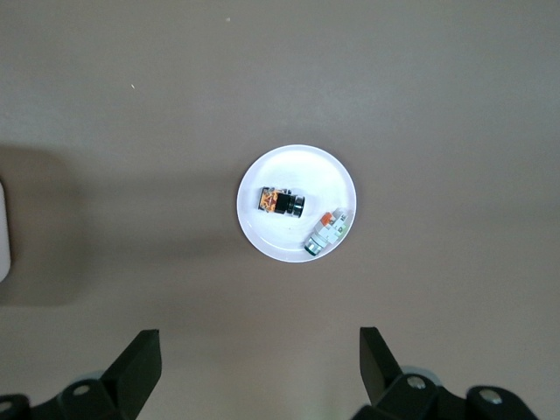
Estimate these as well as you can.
Is the pink plate at pixel (297, 166) too wide for gripper fingers that max out at 100 mm? Return a boolean.

True

camera frame: the location of the orange switch at pixel (282, 202) relative to the pink plate at pixel (297, 166), as left/right, up/down, forward/back distances? Report lengths in mm. Use signs: + is right and up and forward.

[-24, -56, -15]

